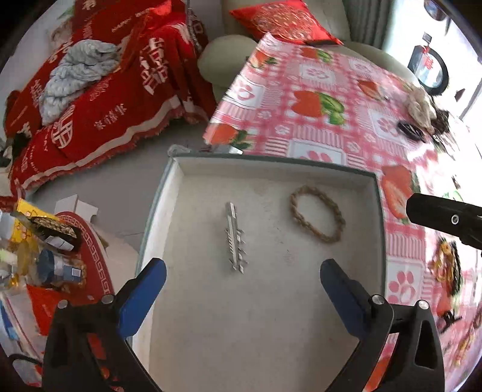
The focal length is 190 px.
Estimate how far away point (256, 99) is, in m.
0.256
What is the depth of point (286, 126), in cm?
22.5
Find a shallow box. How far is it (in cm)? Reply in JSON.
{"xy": [271, 161], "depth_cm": 16.8}
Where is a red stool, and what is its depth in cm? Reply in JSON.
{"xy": [95, 255], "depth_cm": 39.0}
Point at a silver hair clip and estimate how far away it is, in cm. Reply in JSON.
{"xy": [236, 238], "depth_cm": 16.3}
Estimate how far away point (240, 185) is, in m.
0.189
